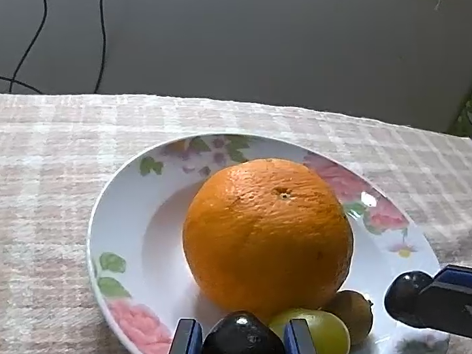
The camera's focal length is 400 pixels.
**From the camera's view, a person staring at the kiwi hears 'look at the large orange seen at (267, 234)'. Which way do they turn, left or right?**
left

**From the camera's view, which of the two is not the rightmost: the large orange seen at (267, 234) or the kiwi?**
the large orange

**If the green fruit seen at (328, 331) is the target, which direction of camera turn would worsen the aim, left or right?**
left

